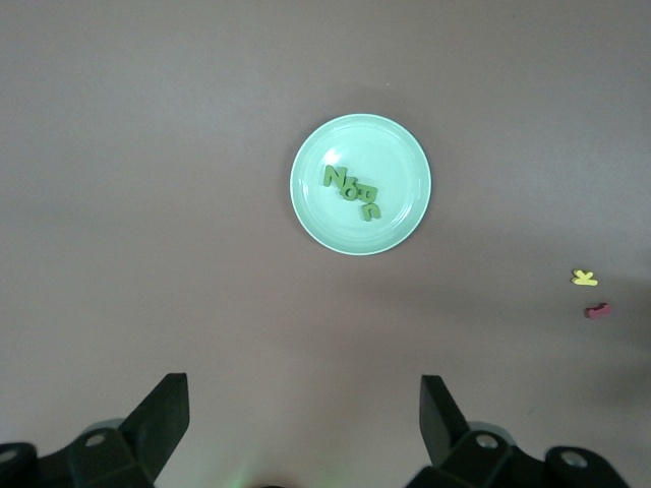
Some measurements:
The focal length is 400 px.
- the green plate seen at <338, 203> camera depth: 587 millimeters
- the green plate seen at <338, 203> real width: 199 millimeters
